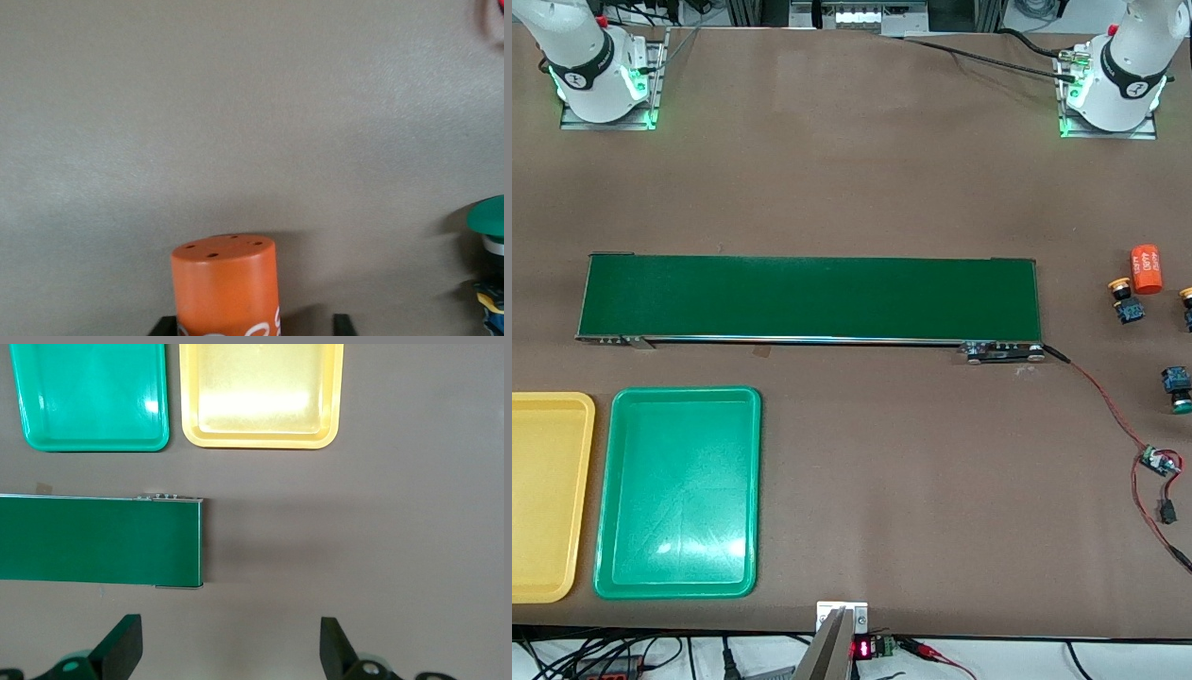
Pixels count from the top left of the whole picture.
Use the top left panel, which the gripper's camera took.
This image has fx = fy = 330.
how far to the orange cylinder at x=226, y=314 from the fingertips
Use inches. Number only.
1.7
